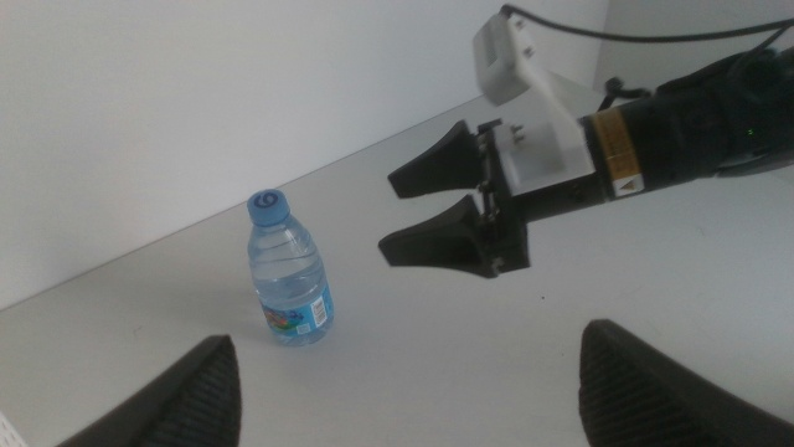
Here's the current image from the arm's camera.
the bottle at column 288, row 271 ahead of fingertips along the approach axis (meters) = 0.338
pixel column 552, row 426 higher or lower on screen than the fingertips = lower
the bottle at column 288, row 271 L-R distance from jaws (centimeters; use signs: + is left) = +9.8
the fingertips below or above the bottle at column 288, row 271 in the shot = below
